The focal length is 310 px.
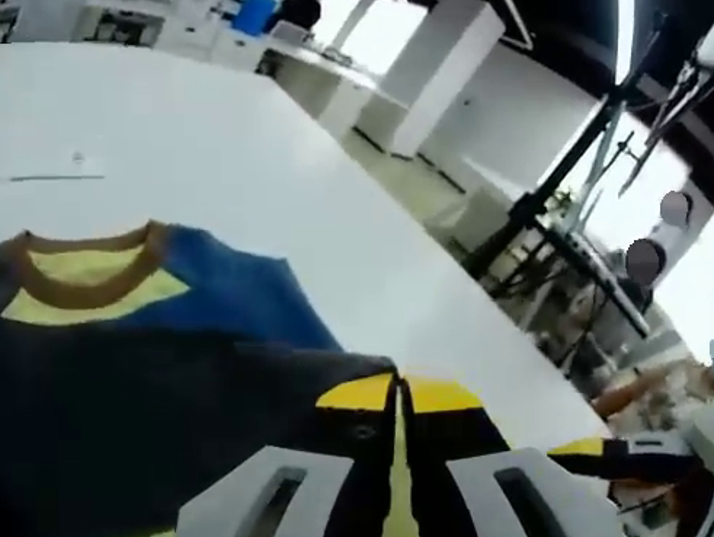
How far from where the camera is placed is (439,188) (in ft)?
12.79

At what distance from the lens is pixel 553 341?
1.38 meters

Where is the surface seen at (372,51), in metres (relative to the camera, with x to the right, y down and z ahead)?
(0.167, -3.738, 4.418)

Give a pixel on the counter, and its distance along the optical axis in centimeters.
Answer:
(210, 152), 33.8 centimeters

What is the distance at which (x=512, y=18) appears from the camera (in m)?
2.81

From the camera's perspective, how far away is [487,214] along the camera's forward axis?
78.34 inches

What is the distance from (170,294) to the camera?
0.18 m

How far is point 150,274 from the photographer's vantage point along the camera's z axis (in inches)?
7.09

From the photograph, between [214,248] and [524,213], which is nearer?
[214,248]

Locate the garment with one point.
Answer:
(137, 398)

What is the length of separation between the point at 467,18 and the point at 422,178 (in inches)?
92.20

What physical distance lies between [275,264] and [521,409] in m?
0.28

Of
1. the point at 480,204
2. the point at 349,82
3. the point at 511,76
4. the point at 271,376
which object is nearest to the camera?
the point at 271,376

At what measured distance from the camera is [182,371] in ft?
0.49

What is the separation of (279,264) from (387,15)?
599.5 cm

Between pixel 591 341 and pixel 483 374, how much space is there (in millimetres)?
1347

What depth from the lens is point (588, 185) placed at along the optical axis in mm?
389

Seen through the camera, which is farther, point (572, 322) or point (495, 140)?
point (495, 140)

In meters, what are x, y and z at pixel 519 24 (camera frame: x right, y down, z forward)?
(2.066, -3.250, 2.716)
